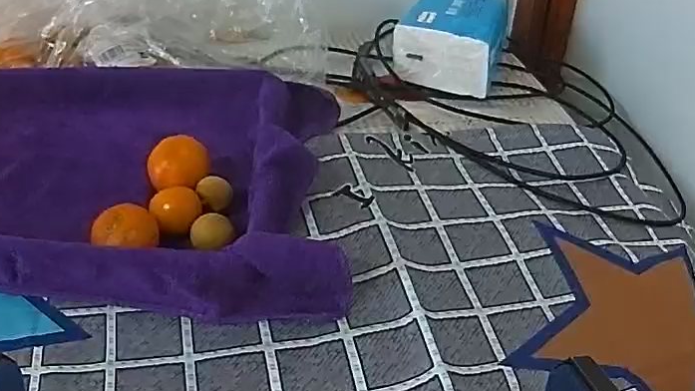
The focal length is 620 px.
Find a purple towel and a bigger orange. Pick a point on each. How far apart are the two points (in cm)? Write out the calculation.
Purple towel: pixel (32, 154), depth ≈ 44.4 cm
Bigger orange: pixel (175, 163), depth ≈ 39.2 cm
Offset in the image plane ≈ 12.4 cm
Depth offset = 44.4 - 39.2 = 5.2 cm
Total distance = √(offset in the image plane² + depth offset²) = √(12.4² + 5.2²) = 13.4 cm
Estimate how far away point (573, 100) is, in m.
0.567
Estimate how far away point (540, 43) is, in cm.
66.4
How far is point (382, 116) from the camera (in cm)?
51.2
